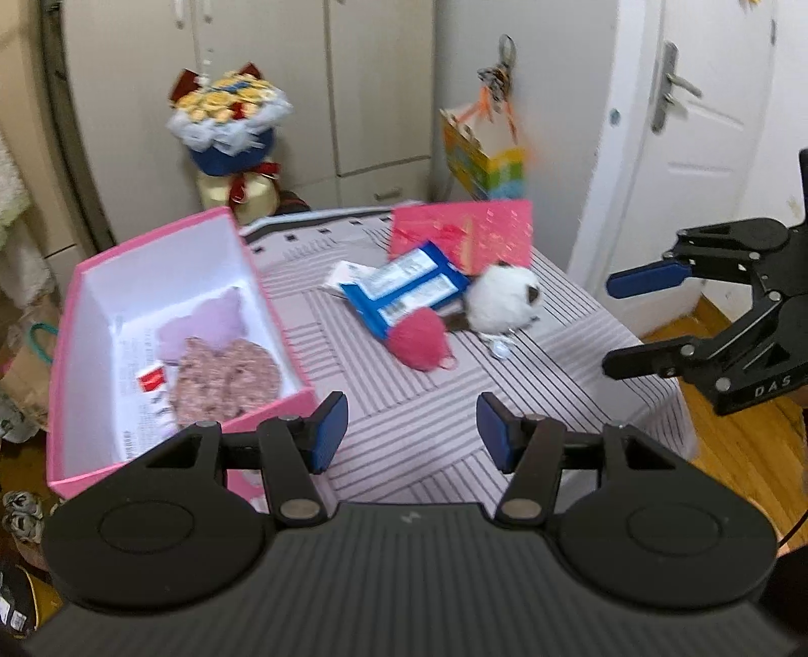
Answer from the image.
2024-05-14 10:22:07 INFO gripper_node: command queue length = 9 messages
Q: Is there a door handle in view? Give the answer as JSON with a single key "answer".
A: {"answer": "yes"}
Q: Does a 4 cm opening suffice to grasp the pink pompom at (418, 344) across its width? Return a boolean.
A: false
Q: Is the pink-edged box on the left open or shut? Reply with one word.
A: Open
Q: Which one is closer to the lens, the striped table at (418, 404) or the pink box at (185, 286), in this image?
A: the striped table
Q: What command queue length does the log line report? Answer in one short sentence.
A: The log line reports a command queue length of 9 messages.
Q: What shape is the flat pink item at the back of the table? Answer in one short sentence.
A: It is roughly rectangular.
